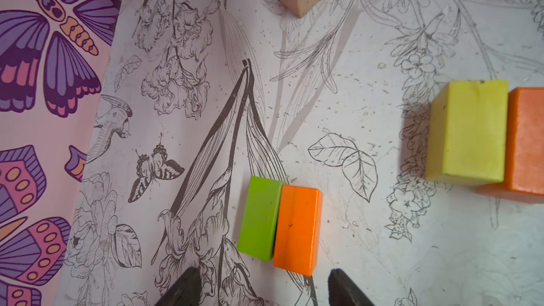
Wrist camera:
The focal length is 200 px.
(1) To widen the gripper's gap from the yellow block at (467, 132), is a move to the left or to the right needed?
Solution: Left.
(2) Is the green block at (264, 192) located at a straight-line distance of at most 0.1m from the gripper's fingertips?
Solution: Yes.
(3) To get to the yellow block at (467, 132), what vertical direction in the photo does the green block at (264, 192) need to move in?
Solution: Up.
